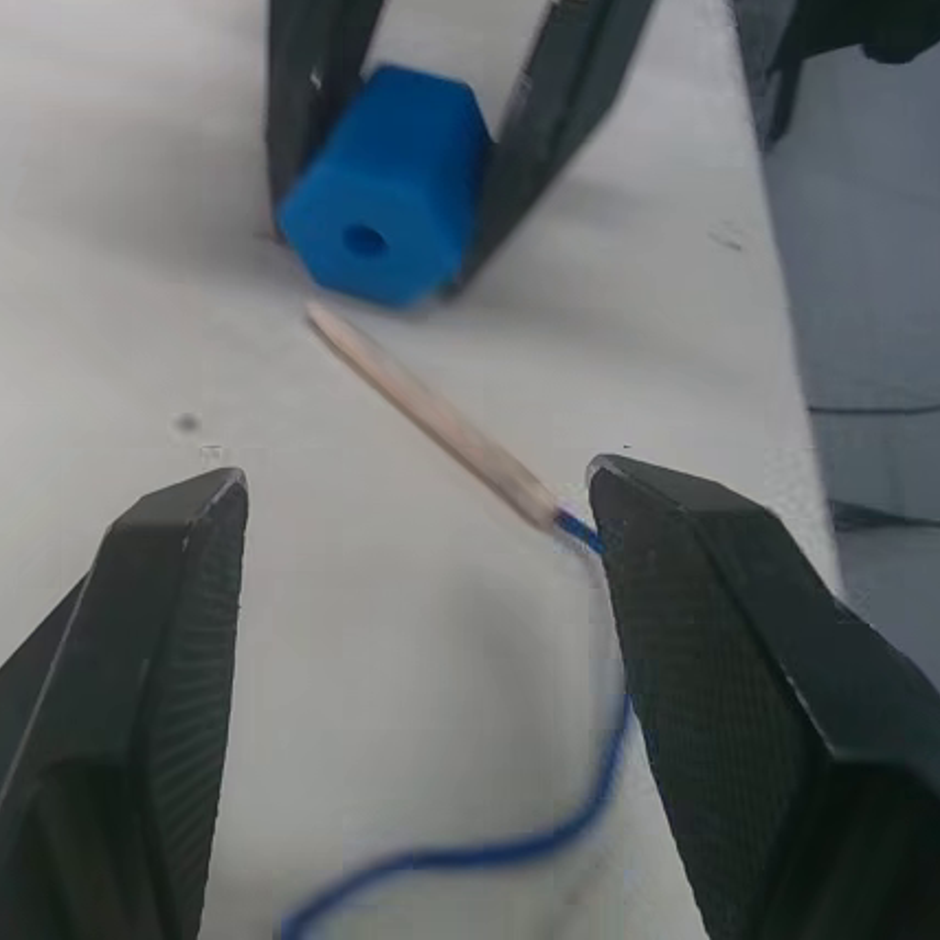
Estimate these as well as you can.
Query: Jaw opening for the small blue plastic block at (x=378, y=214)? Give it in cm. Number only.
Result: 2.7
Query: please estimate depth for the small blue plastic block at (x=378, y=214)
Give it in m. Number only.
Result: 0.137
